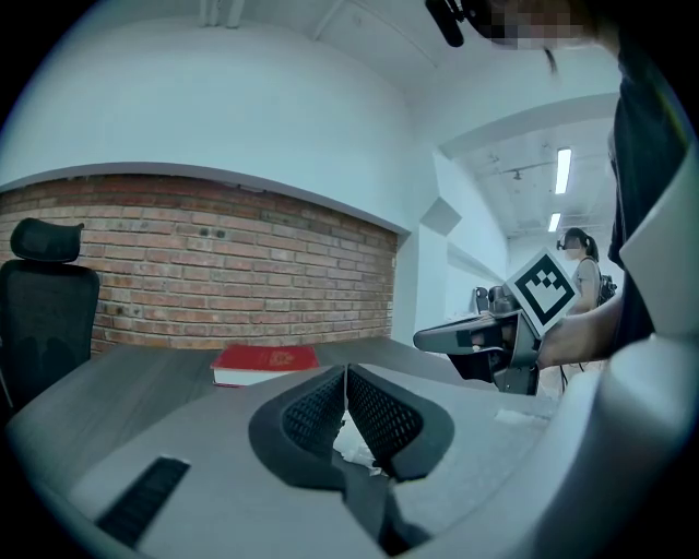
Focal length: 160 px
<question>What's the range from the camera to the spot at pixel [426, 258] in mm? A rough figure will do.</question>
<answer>1092</answer>
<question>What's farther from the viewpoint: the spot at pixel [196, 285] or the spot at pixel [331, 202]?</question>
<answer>spot at pixel [331, 202]</answer>
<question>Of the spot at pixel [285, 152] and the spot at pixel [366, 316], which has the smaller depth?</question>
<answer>spot at pixel [285, 152]</answer>
